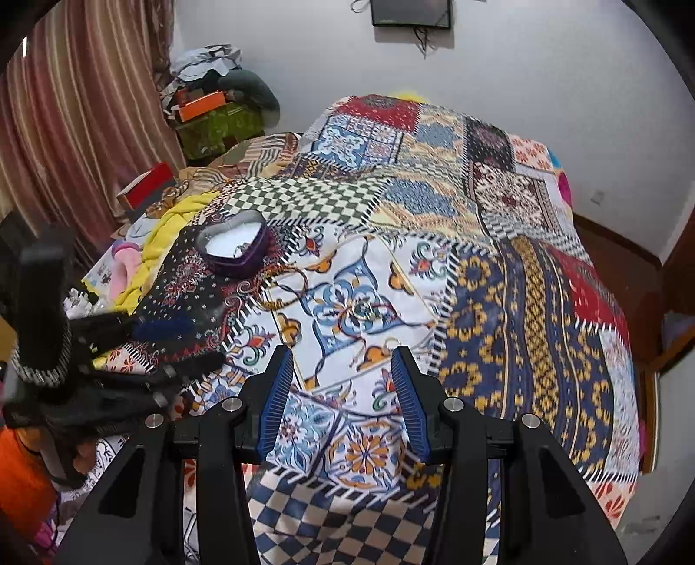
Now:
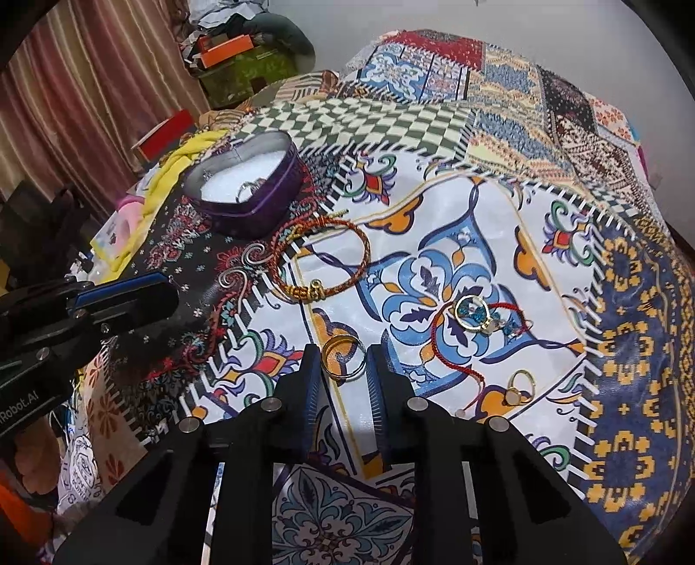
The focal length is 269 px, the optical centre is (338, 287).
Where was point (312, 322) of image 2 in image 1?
[278, 319]
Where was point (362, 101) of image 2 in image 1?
[309, 180]
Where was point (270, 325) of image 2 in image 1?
[256, 322]
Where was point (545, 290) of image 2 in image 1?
[410, 295]
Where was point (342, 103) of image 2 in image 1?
[296, 183]
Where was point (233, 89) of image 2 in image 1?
[206, 143]
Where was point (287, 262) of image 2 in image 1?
[263, 290]
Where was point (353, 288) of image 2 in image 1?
[298, 301]
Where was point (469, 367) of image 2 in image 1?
[359, 336]
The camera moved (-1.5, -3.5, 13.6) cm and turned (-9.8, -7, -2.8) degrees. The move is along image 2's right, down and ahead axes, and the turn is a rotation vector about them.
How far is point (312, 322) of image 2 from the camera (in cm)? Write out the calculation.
In image 1: (278, 319)
Lens distortion: small
With the camera's turn undone = (278, 319) rotated by (9.8, 7, 2.8) degrees = (312, 271)
Shift in y = 271 − 322 = -51 px
Pixels from centre = 271 − 287 = -16 px
Depth = (focal length × move down − pixels from centre × move ahead) ÷ shift = (269 × (-3.5) − (-16) × 13.6) ÷ (-51) = (-941.5 − (-217.6)) ÷ (-51) = -723.9 ÷ (-51) = 14.2 cm
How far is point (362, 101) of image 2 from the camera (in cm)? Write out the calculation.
In image 1: (309, 180)
Lens distortion: too large to triangulate
Depth ≈ 26.2 cm
